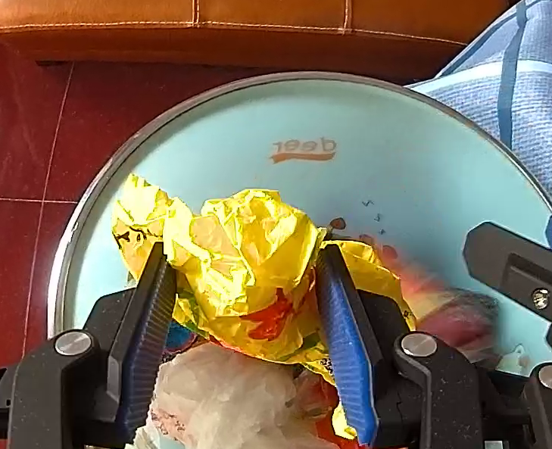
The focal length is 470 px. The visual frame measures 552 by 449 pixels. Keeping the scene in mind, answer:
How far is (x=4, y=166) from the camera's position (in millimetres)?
798

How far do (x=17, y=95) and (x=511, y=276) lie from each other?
1.023 metres

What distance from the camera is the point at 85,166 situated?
2.720 feet

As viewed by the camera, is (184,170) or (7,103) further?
(7,103)

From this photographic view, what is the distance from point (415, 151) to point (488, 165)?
41 millimetres

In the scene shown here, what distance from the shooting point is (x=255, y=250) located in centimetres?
10.2

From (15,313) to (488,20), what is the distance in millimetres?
988

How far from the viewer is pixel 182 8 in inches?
25.60

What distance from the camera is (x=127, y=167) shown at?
176mm

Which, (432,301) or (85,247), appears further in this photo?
(432,301)

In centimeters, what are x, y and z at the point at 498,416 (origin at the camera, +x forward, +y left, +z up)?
(7.1, -3.9, -3.5)

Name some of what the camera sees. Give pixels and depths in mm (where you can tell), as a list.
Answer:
- pale blue bin (394, 129): 232 mm
- crumpled yellow bag (244, 257): 100 mm
- clear plastic bag (244, 431)

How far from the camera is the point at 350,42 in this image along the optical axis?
2.367ft

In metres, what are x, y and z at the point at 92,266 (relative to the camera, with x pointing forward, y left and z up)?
(0.160, 0.066, -0.017)

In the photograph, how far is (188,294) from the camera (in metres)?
0.109

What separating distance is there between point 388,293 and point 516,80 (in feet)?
0.617

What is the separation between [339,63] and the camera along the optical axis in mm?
767
